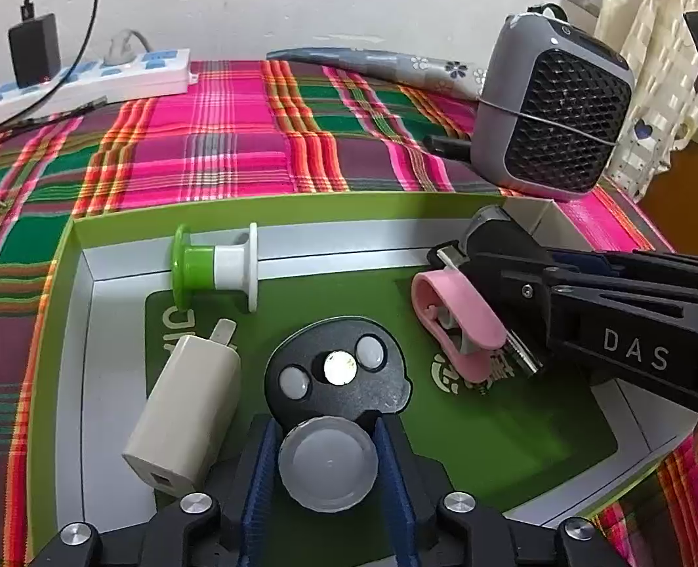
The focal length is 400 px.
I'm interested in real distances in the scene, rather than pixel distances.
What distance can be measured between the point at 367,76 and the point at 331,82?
2.23 inches

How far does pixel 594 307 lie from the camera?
9.0 cm

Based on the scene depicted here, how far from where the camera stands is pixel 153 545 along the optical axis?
0.182ft

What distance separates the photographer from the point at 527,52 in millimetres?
201

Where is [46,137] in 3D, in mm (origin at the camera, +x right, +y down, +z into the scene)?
(-229, -121, 234)

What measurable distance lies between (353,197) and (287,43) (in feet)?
1.47

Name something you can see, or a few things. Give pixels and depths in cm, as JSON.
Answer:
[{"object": "grey round cap", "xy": [326, 462], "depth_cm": 10.0}, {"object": "pink clip", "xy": [455, 318], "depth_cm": 14.4}, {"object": "beige plug adapter", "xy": [185, 408], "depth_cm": 9.1}]

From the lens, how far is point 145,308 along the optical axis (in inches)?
5.75

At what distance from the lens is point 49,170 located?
0.20 meters

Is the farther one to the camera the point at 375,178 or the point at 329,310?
the point at 375,178

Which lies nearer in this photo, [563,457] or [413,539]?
[413,539]

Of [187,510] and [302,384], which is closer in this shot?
[187,510]

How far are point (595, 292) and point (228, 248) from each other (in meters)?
0.12

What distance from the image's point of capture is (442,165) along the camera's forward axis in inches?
10.54

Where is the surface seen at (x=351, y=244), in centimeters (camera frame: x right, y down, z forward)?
(0.1, -1.8, 18.4)

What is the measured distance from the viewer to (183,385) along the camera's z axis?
0.311 ft

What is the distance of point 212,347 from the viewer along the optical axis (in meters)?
0.10

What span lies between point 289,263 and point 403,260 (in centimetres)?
5.4
